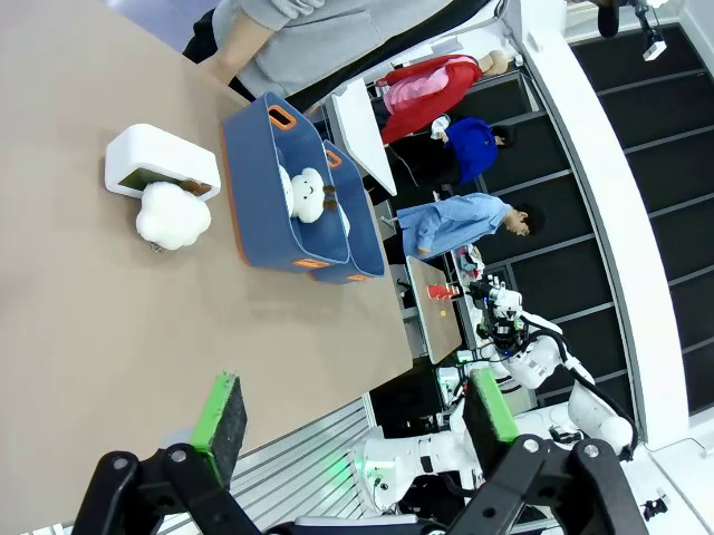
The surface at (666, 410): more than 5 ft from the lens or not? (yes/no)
yes
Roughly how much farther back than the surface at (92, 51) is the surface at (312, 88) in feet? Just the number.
1.6
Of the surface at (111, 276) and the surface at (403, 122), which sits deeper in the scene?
surface at (403, 122)
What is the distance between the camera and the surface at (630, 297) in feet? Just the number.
8.6
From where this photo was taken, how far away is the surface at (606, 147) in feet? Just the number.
8.9
